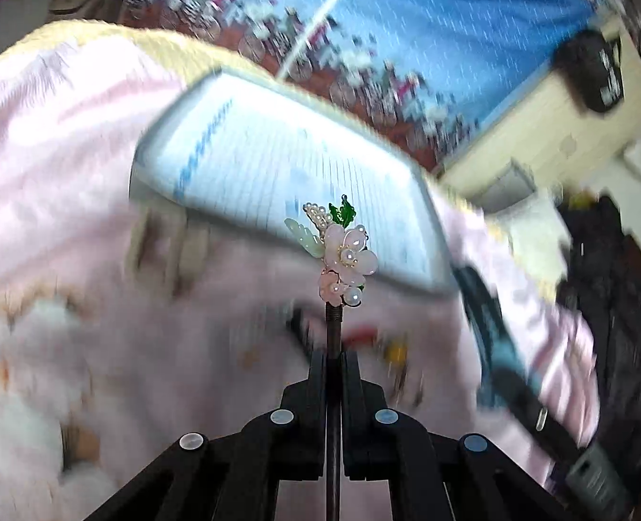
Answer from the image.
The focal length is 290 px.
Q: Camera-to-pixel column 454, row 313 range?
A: 33.3 cm
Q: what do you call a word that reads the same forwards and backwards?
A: it's called a palindrome.
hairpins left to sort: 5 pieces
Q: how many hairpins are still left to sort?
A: there are 5 pieces left to sort.
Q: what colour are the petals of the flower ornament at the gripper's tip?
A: the petals are pale pink.
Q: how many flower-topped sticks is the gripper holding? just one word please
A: one
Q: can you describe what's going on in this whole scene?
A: a black gripper is holding a dark stick topped with a pink flower ornament with pearly beads and green leaves. behind it is a blurry surface covered in pale pink fabric, with a whitish panel with a grey edge and some small items lying on it. there's also a blue picture showing a crowd of cyclists near the top, and some dark items off to the right.
